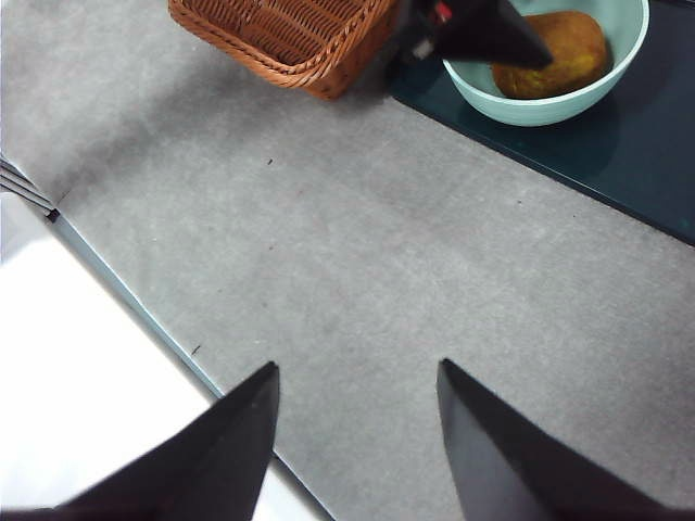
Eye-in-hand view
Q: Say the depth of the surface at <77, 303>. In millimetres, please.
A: Around 406 millimetres.
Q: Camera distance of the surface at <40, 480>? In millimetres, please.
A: Depth: 358 millimetres.
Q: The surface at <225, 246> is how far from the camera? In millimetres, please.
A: Roughly 383 millimetres from the viewpoint.
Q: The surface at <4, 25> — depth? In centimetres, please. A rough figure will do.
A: The surface at <4, 25> sits about 60 centimetres away.
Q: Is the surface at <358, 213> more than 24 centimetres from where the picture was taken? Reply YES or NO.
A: YES
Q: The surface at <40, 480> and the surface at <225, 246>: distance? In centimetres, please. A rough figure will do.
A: Around 22 centimetres, point to point.
